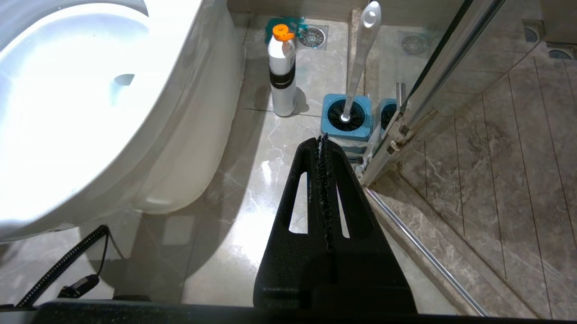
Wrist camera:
the orange-capped cleaner bottle near x=282, y=72 depth from viewpoint - 639 mm
the spot at x=296, y=116 depth from viewpoint - 799 mm
the spot at x=258, y=37 depth from viewpoint - 909 mm
the spot at x=166, y=68 depth from viewpoint - 377 mm
the spot at x=146, y=94 depth from viewpoint - 362 mm
the spot at x=190, y=195 depth from viewpoint - 670 mm
